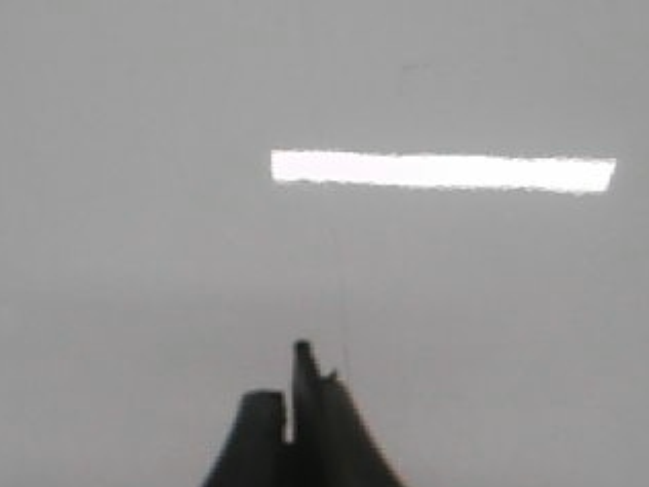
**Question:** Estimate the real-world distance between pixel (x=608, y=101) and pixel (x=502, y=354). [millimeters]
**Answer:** 83 mm

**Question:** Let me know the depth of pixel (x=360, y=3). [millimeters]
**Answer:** 315 mm

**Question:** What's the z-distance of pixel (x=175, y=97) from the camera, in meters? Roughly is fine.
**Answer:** 0.31 m

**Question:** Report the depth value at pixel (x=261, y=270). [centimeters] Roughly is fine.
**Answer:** 31 cm

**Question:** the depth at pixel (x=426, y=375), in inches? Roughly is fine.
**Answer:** 12 in

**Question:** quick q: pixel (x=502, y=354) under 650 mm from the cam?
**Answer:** yep

